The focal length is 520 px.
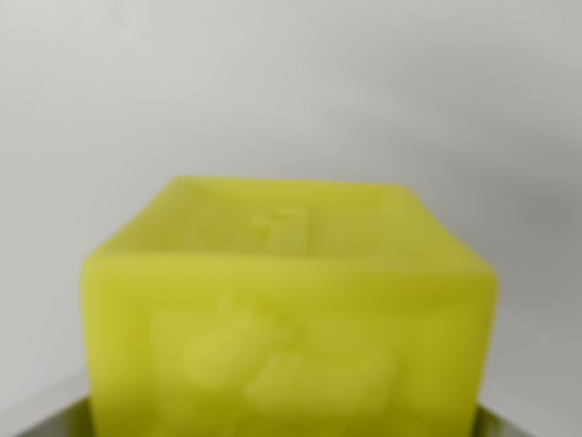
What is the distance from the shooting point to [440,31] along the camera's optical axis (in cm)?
34.1

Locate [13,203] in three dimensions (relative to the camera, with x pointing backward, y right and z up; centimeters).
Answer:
(-37.2, -19.9, 1.1)

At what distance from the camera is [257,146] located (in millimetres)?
361

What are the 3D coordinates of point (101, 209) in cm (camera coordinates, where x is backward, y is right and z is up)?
(-37.4, -13.7, 0.7)

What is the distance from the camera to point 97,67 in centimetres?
34.6

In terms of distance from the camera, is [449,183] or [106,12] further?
[449,183]

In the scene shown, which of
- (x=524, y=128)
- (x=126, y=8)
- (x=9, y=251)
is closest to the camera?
(x=126, y=8)

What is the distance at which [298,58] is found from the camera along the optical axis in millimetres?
345

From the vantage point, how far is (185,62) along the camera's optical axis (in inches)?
13.59

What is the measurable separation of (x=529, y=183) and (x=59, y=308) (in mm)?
358

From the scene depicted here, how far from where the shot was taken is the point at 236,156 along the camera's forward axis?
363 mm

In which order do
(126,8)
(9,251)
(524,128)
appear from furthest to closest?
(9,251), (524,128), (126,8)

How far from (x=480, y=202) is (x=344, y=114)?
0.117 m

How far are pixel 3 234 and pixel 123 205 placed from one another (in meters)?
0.092

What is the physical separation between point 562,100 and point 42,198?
1.204ft

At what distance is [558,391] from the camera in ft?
1.379

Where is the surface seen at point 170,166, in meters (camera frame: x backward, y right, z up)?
(-0.365, -0.085, 0.037)

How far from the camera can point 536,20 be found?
1.113 ft

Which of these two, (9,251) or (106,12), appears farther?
(9,251)

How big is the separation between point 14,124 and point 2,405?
231 millimetres

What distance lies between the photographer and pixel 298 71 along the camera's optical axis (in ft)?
1.138

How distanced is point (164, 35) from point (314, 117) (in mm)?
113
